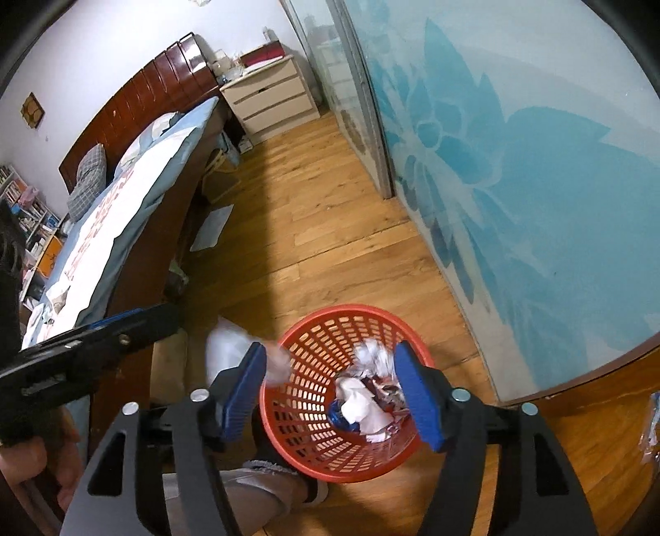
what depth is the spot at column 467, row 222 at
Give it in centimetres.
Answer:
40.4cm
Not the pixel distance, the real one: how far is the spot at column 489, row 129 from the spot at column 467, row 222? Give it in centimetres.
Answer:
20.4cm
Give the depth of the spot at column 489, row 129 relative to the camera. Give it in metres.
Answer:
0.223m
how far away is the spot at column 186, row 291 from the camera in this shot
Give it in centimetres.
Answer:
95.4cm
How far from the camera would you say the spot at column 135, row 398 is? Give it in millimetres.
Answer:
346mm
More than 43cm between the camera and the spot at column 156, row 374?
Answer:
yes
